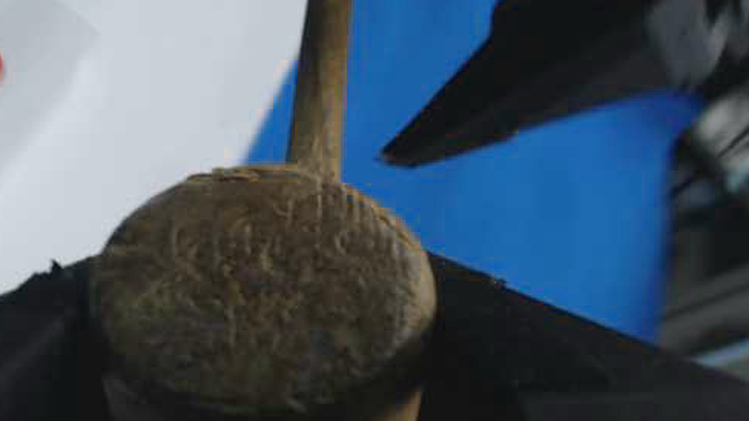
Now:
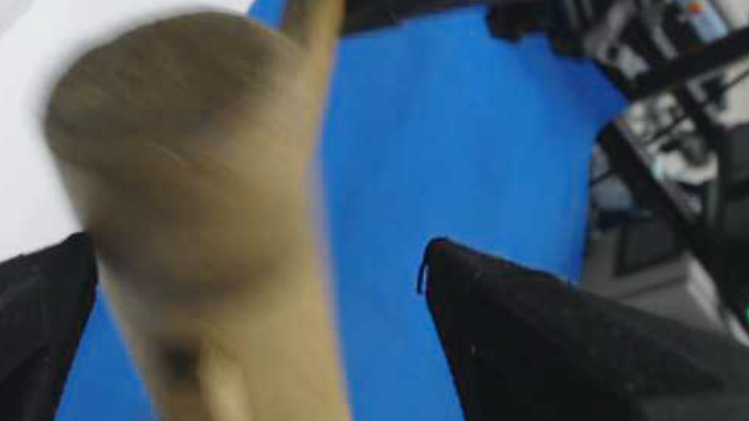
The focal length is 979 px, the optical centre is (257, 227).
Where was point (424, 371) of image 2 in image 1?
hidden
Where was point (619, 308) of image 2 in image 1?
on the gripper
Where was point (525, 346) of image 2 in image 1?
on the gripper
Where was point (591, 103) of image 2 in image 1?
[659, 121]
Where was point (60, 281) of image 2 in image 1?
on the gripper
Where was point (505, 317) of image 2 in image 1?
on the gripper
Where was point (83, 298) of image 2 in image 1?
on the gripper
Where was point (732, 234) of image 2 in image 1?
out of view
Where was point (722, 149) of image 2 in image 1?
out of view
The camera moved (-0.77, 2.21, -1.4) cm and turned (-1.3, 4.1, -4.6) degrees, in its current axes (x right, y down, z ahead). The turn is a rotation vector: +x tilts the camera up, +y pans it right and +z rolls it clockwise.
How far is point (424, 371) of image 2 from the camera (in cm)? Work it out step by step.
Same point in image 1: hidden, so can't triangulate
Depth by eye: about 49.4 cm
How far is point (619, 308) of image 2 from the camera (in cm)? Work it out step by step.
Same point in image 1: it moves with the camera, so can't triangulate
Depth by eye: about 12.1 cm
